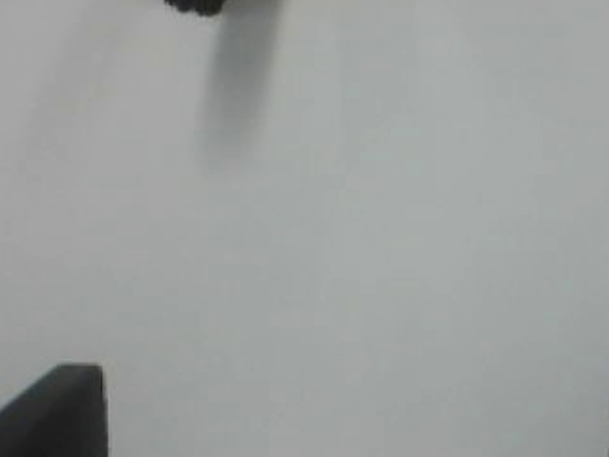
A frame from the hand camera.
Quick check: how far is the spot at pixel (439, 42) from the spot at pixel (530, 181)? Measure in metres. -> 0.108 m
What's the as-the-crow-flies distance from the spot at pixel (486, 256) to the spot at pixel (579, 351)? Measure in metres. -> 0.060 m
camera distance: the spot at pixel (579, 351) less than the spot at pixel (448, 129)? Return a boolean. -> true
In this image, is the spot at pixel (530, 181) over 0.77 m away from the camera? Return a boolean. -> false
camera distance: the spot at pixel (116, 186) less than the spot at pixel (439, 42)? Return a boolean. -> true
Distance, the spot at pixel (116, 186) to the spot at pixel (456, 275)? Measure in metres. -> 0.162 m
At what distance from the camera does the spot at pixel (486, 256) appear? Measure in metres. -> 0.428 m
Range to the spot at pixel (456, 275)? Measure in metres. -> 0.421 m
